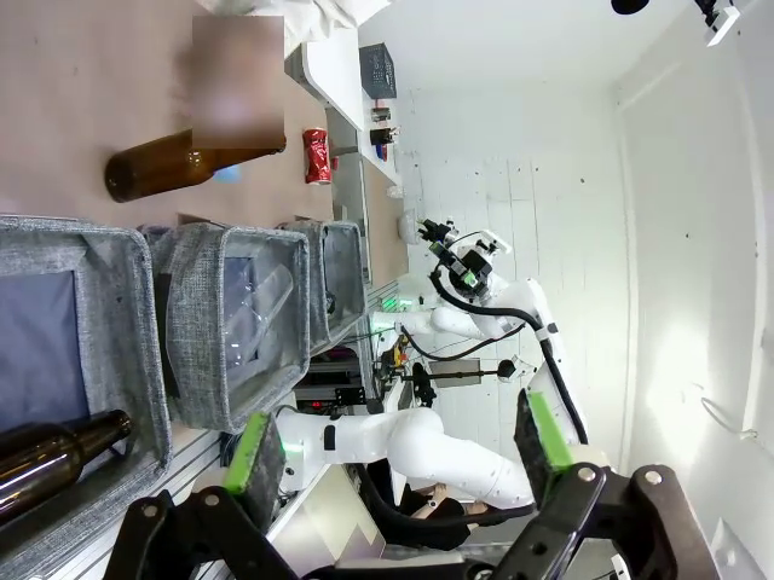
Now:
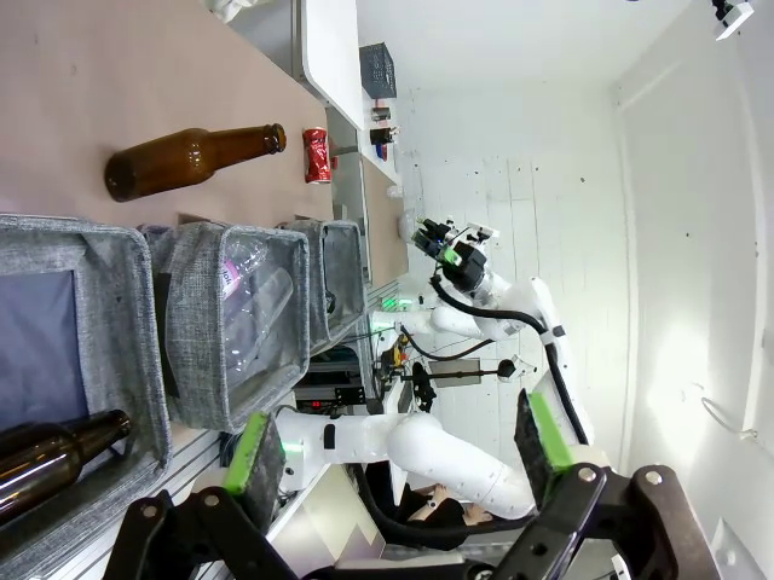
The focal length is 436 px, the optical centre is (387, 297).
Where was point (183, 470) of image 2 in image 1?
[183, 470]
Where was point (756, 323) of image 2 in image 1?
[756, 323]
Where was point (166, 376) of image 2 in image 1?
[166, 376]
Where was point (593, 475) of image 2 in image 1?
on the gripper
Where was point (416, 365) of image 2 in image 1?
[416, 365]
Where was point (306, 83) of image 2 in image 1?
[306, 84]
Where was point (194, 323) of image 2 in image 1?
[194, 323]
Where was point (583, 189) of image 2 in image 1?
[583, 189]
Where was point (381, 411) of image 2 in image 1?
[381, 411]
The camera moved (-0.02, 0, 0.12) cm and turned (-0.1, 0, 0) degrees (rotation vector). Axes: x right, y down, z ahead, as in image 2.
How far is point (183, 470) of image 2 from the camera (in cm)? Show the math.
In image 1: (183, 470)
Lens distortion: too large to triangulate
Estimated depth: about 64.7 cm
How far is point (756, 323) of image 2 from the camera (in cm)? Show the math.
In image 1: (756, 323)
Lens distortion: too large to triangulate
Estimated depth: about 154.1 cm
